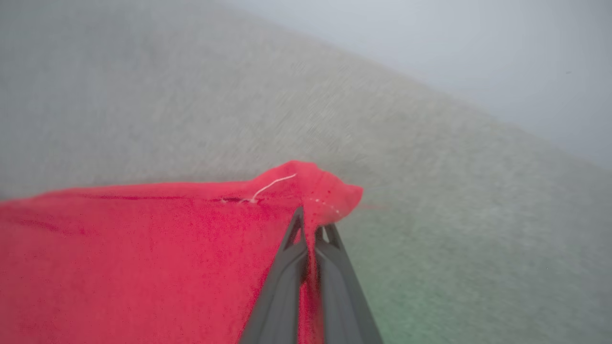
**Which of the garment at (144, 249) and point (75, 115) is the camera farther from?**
Point (75, 115).

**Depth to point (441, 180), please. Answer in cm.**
Around 16.3 centimeters.

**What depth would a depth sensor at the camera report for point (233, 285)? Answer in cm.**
Around 13.2 centimeters.

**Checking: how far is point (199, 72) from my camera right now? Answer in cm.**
Around 20.5 centimeters.

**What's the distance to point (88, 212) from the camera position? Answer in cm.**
Around 15.3 centimeters.

